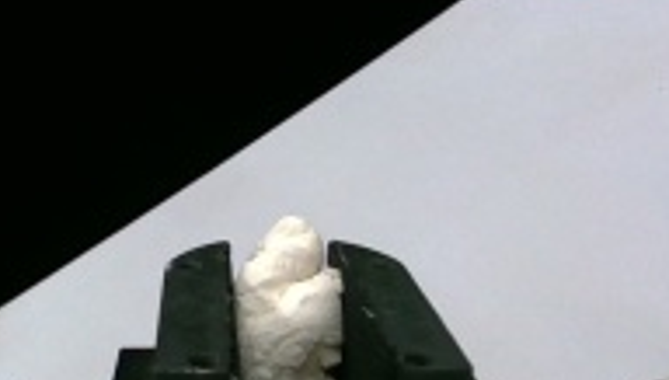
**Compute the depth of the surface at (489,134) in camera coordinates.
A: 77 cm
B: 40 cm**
B

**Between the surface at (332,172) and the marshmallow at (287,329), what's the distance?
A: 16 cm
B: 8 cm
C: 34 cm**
C

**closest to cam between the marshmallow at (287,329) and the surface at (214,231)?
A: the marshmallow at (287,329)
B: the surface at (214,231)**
A

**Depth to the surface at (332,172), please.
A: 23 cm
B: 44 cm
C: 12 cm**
B

